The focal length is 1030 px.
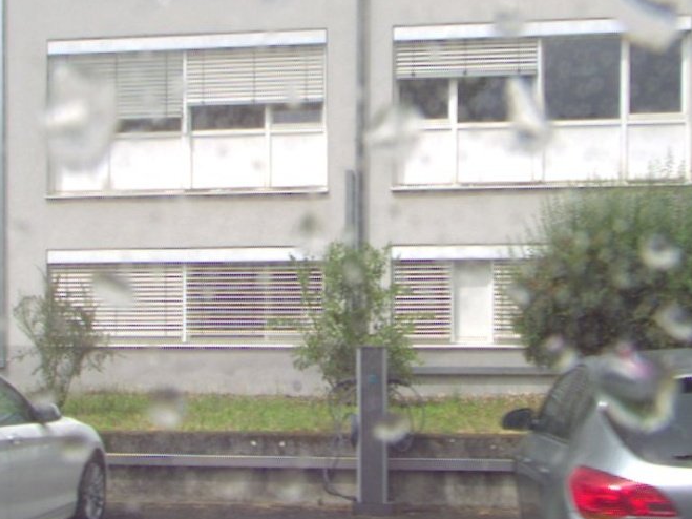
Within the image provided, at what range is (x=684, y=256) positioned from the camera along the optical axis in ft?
33.8

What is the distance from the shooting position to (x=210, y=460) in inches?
380

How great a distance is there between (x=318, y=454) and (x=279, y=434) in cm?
41

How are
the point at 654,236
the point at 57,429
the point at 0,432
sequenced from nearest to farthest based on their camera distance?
1. the point at 0,432
2. the point at 57,429
3. the point at 654,236

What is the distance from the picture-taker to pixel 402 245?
50.1 feet

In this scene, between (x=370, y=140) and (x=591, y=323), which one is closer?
(x=591, y=323)

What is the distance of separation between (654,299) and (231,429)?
4.37 m

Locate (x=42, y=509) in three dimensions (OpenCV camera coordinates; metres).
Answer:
(-2.20, 1.73, 7.21)

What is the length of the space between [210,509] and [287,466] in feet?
2.71

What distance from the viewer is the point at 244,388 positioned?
15.2 metres

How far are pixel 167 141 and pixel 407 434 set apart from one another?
25.5 ft

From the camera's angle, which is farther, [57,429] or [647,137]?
[647,137]

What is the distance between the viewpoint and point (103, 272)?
51.1 feet

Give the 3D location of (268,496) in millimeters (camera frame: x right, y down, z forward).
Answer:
(-741, 2168, 9633)

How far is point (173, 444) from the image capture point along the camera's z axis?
972 cm

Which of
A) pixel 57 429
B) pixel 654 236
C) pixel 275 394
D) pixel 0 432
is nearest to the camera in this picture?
pixel 0 432

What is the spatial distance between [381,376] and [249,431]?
1519 millimetres

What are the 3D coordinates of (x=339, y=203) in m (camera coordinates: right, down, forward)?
(-0.12, -0.78, 15.35)

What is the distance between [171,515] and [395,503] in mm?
2059

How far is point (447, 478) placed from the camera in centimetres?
954

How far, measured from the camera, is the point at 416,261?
50.2 ft

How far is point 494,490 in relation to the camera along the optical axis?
9499 mm

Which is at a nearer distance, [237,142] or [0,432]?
[0,432]
